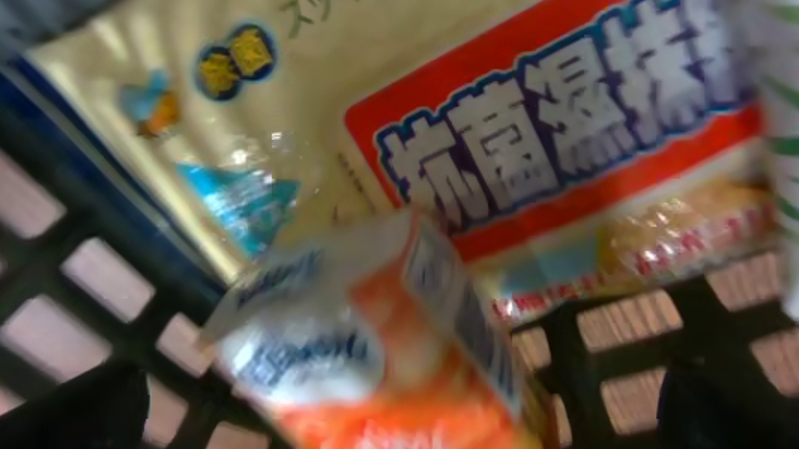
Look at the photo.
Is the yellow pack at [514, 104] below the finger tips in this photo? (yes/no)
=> no
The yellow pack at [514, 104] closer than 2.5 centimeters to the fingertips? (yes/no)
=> no
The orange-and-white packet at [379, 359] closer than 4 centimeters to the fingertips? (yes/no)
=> yes
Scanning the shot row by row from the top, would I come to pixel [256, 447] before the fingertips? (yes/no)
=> no
